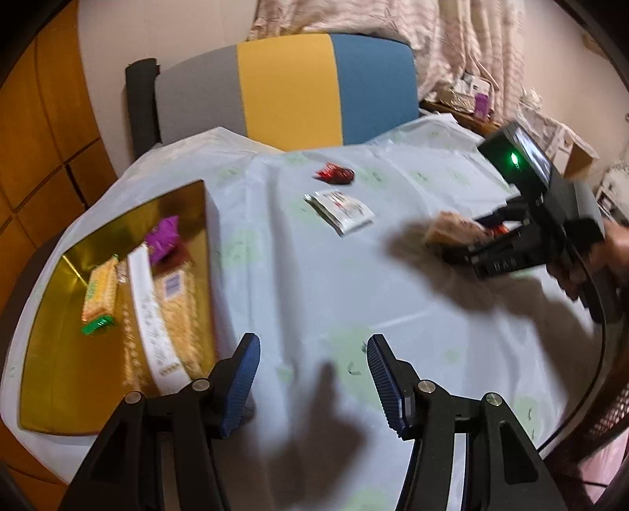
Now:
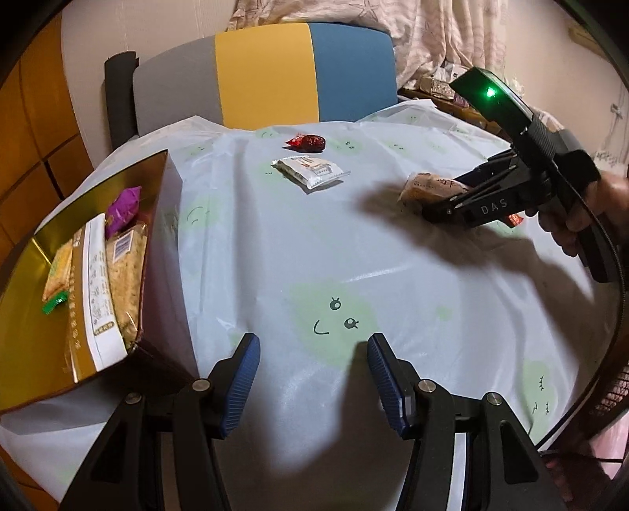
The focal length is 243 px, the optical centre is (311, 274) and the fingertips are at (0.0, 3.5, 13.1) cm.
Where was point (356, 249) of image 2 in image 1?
[384, 296]
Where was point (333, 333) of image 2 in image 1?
[364, 373]
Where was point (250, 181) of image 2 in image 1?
[286, 216]
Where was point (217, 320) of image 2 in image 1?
[266, 358]
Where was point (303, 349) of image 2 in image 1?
[338, 386]
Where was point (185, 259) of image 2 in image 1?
[232, 297]
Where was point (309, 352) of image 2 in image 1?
[343, 389]
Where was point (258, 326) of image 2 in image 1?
[302, 365]
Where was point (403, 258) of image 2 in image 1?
[423, 304]
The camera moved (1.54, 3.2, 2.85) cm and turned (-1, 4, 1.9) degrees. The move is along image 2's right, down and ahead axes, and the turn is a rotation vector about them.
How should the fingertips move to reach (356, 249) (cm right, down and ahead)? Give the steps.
Match in image 1: (384, 296)
Lens distortion: small
Without the rotation = (384, 296) rotated by (1, -4, -1.9) degrees = (366, 289)
Disparity in y = 289 - 249 = 40 px
Pixels from centre = 289 - 274 = 15 px
Depth = (focal length * move down - pixels from centre * move ahead) / disparity = (243 * 3.2 - 15 * 2.85) / 40 = (777.6 - 42.75) / 40 = 734.85 / 40 = 18.4 cm
Right of the camera = (x - centre x) * depth / focal length = (356 - 311) * 18.4 / 243 = 3.4 cm
Down from the camera = (y - centre y) * depth / focal length = (249 - 274) * 18.4 / 243 = -1.9 cm
Offset = (right, down, depth) - fingertips = (3.4, -1.9, 18.4) - (0.0, 3.5, 13.1) = (3.4, -5.4, 5.3) cm
Between the fingers? no
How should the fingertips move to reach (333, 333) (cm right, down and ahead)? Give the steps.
Match in image 1: (364, 373)
Lens distortion: too large to triangulate
Estimated depth ~ 13.5 cm
Right of the camera = (x - centre x) * depth / focal length = (333 - 311) * 13.5 / 243 = 1.2 cm
Down from the camera = (y - centre y) * depth / focal length = (333 - 274) * 13.5 / 243 = 3.3 cm
Offset = (right, down, depth) - fingertips = (1.2, 3.3, 13.5) - (0.0, 3.5, 13.1) = (1.2, -0.2, 0.4) cm
Between the fingers? yes
